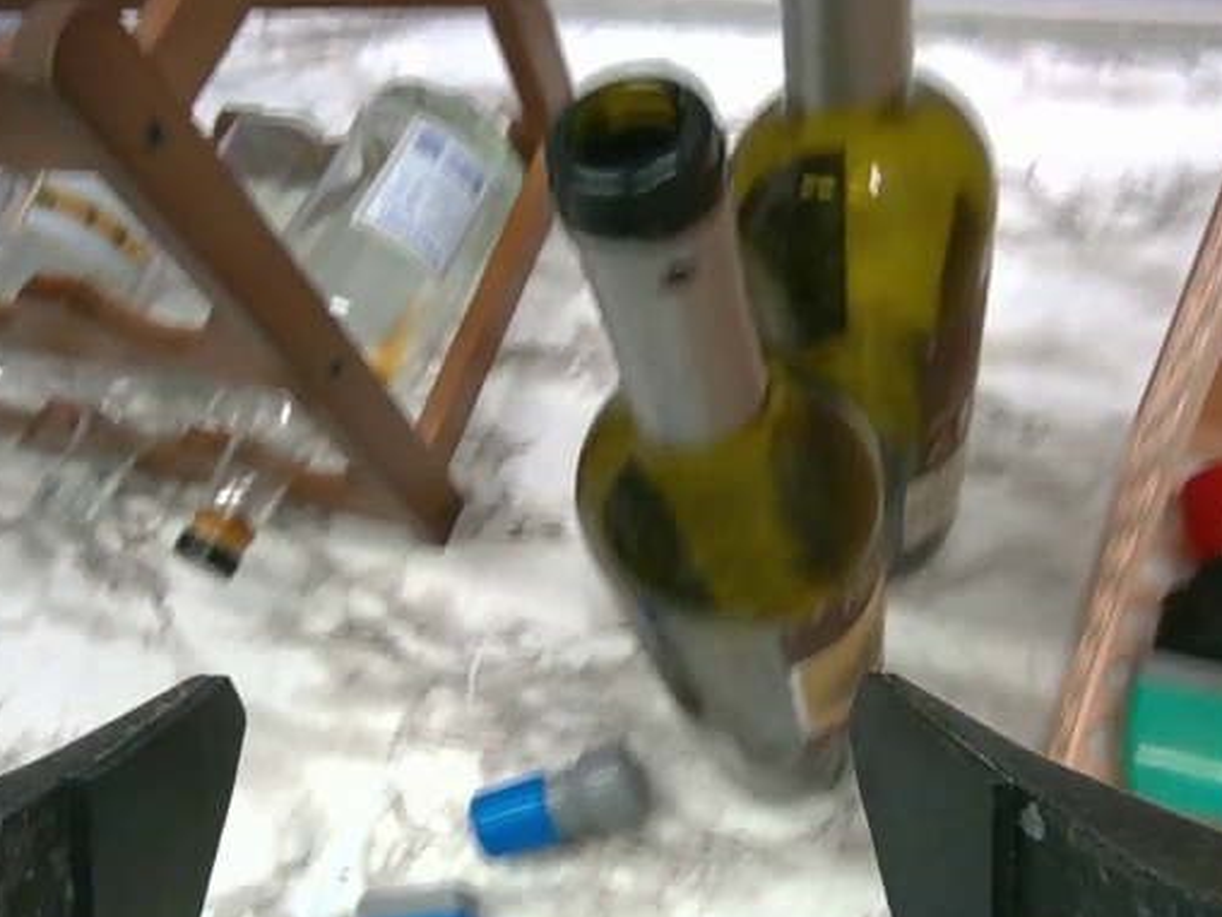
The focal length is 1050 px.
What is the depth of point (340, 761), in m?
0.451
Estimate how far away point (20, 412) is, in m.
0.533
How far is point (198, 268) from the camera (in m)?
0.317
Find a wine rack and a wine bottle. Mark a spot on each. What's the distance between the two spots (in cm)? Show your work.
Wine rack: at (73, 99), depth: about 26.3 cm
Wine bottle: at (732, 480), depth: about 22.2 cm
Gap across the image: about 19.0 cm
Depth gap = 26.3 - 22.2 = 4.1 cm
Total distance = sqrt(gap across the image^2 + depth gap^2) = sqrt(19.0^2 + 4.1^2) = 19.4 cm
